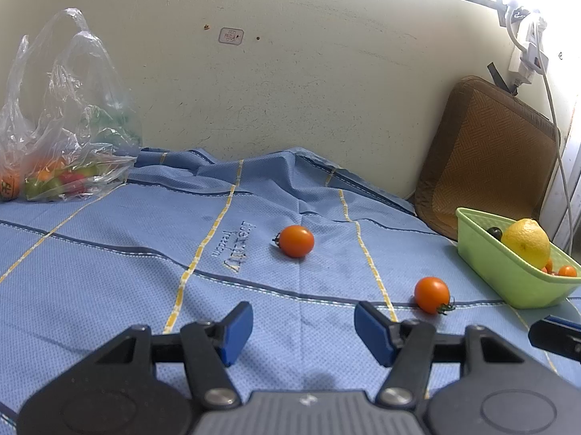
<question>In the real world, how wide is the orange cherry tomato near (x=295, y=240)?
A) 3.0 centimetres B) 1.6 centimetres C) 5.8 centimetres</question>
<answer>A</answer>
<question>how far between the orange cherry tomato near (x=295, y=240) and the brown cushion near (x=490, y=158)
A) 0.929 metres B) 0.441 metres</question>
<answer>B</answer>
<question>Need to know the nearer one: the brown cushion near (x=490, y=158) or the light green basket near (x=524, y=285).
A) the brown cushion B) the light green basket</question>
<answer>B</answer>
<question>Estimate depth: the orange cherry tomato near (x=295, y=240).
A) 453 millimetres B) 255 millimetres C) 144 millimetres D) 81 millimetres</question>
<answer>B</answer>
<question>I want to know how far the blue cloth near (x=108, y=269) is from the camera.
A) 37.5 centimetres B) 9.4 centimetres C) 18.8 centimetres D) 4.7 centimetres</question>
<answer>C</answer>
